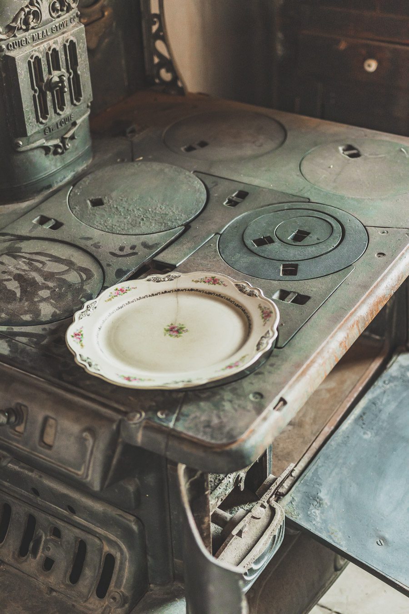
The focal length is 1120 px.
1. How far is the white porcelain plate seen at (172, 331) from where the picture was taken? Use a full sentence.
From the viewpoint of this photo, the white porcelain plate seen at (172, 331) is 1.58 m away.
2. Estimate how far from the lens the stove burner cover seen at (292, 242) is. Use a full sentence.
The stove burner cover seen at (292, 242) sits 1.76 m from the camera.
3. does the camera sit more than 4 m from the spot at (374, 474)
no
4. Is the separation between the spot at (331, 310) and the camera under 2.7 m?
yes
5. Tell me: the spot at (72, 31) or the spot at (121, 399), which is nearer the camera? Use a full sentence.
Looking at the spot at (72, 31) and the spot at (121, 399), the camera sits closer to the spot at (121, 399).
6. What distance is there between the stove burner cover seen at (292, 242) and the white porcelain plate seen at (172, 331)? Use a full sentence.
Between the stove burner cover seen at (292, 242) and the white porcelain plate seen at (172, 331), the distance is 0.29 m.
